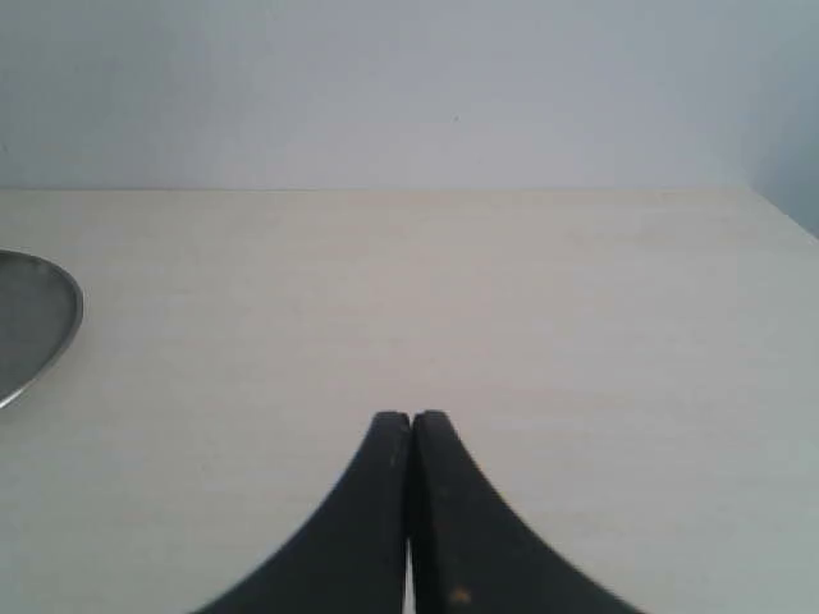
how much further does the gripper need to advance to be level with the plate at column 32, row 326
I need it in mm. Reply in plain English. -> Counting only the direction the gripper points, the plate at column 32, row 326 is ahead of the jaw tips by 302 mm.
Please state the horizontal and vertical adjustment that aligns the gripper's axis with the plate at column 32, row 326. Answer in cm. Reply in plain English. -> The alignment correction needed for the plate at column 32, row 326 in the tool frame is 25.5 cm to the left and 11.1 cm down.
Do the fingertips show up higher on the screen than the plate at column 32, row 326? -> No.
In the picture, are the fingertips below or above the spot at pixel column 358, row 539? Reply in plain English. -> In the picture, the fingertips are above the spot at pixel column 358, row 539.
